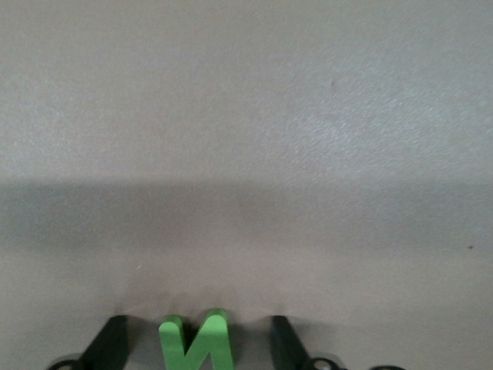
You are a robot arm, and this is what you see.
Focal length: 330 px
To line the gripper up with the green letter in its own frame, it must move 0.5 centimetres down.
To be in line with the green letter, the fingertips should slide 0.6 centimetres left.
